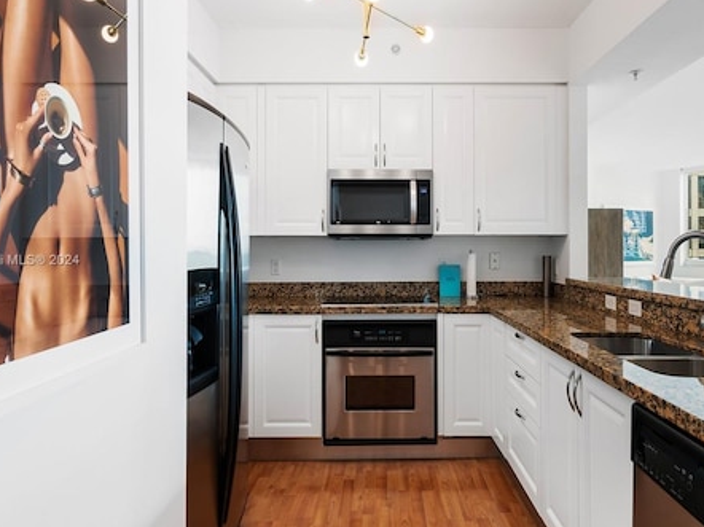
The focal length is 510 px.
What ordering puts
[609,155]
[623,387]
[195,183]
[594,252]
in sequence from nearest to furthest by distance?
[623,387], [195,183], [594,252], [609,155]

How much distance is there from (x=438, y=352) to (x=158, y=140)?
7.56 feet

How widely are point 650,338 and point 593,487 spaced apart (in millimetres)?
746

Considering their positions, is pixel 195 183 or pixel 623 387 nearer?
pixel 623 387

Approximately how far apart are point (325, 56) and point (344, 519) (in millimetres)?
2696

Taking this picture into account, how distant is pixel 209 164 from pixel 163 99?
613mm

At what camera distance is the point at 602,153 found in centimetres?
721

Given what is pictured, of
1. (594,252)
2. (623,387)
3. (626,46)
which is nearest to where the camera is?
(623,387)

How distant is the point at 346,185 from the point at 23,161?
271cm

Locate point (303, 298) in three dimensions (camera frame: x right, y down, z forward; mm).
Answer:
(-330, 243, 3594)

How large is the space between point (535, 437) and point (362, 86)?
92.0 inches

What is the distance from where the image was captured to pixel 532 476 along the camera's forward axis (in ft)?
7.19

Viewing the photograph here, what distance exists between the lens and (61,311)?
2.43ft

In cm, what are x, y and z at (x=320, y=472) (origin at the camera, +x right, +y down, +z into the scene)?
(-17, 119, 293)

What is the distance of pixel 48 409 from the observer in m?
0.73

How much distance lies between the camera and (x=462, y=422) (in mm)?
3027

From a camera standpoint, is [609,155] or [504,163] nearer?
[504,163]

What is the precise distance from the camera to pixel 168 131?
3.73 feet

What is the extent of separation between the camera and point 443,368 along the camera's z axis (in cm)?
304

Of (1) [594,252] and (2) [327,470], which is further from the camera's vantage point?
(1) [594,252]

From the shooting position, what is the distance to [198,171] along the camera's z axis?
64.9 inches

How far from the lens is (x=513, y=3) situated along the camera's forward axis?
2886mm

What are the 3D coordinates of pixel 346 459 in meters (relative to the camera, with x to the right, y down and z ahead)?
(-0.03, 1.17, 3.07)
